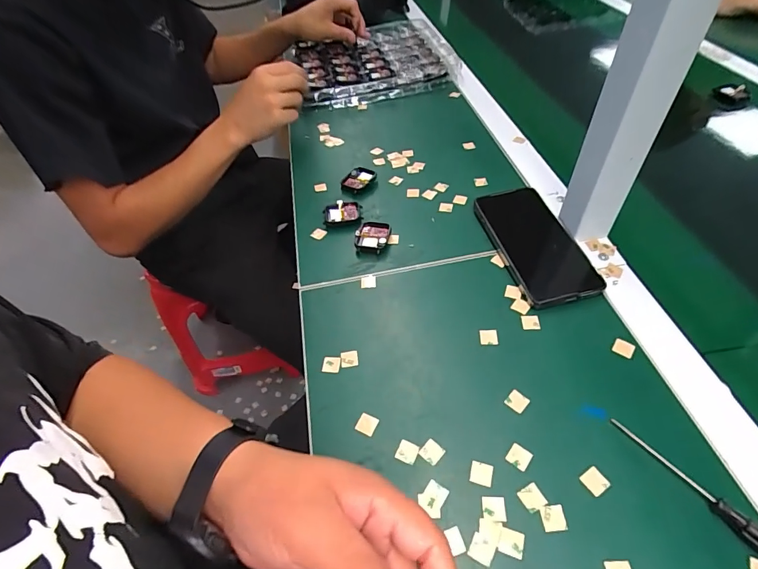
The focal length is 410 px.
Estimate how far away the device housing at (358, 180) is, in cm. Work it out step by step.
Endpoints: (341, 180), (375, 180)
True span ~ 4.5 cm
Span in the image = 375 - 341 = 34 px
Distance from the camera = focal length * true span / span in the image = 410 * 4.5 / 34 = 54.3 cm
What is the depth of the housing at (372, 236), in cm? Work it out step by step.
Endpoints: (355, 235), (390, 235)
True span ~ 4.1 cm
Span in the image = 390 - 355 = 35 px
Distance from the camera = focal length * true span / span in the image = 410 * 4.1 / 35 = 48.0 cm
